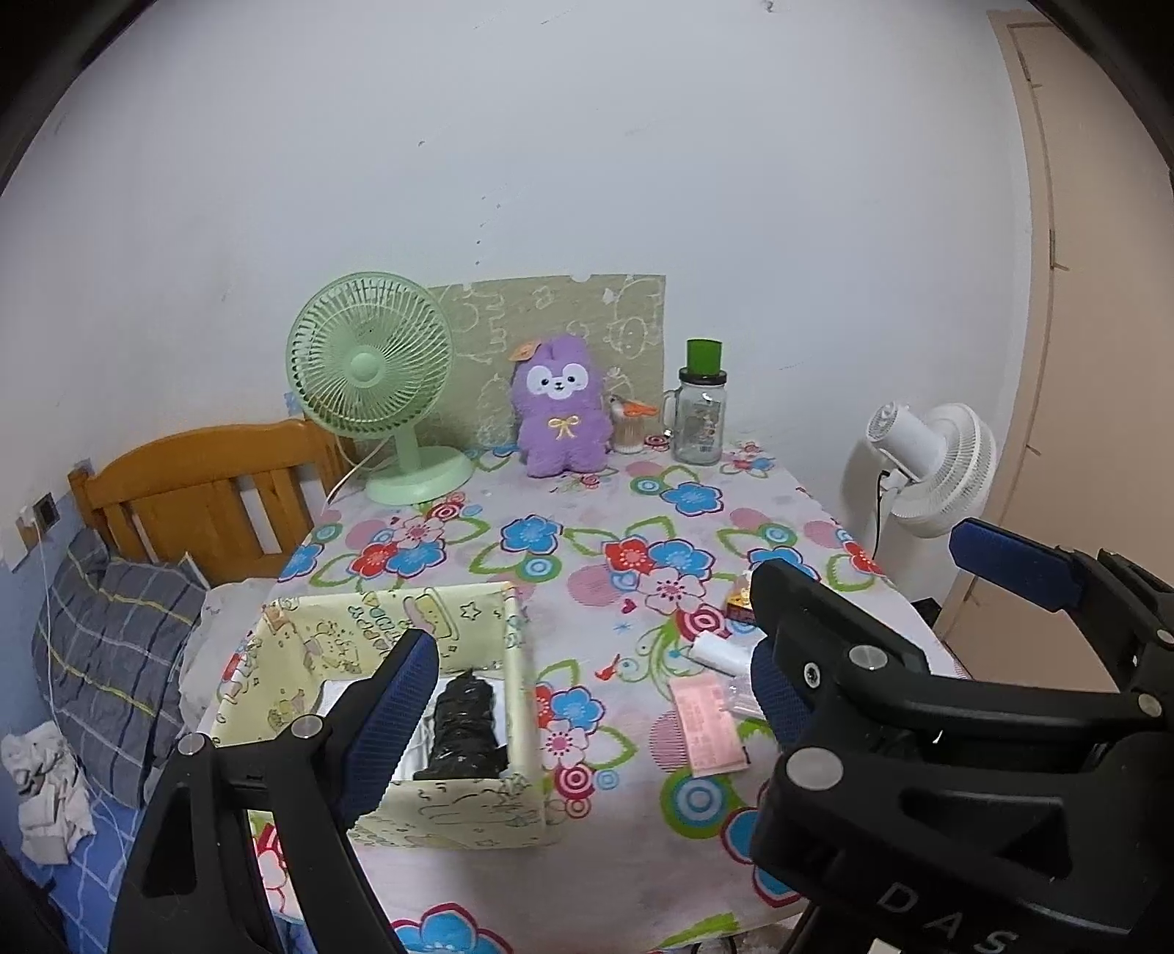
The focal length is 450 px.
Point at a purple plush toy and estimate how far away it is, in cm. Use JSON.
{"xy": [564, 432], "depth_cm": 64.2}
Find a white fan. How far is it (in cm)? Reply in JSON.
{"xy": [943, 455], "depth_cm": 67.1}
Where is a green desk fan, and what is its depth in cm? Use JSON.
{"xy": [368, 352], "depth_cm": 45.7}
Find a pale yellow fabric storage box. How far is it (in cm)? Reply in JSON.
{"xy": [307, 641], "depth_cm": 29.7}
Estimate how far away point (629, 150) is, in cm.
55.1
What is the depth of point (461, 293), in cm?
64.5
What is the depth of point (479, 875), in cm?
20.4
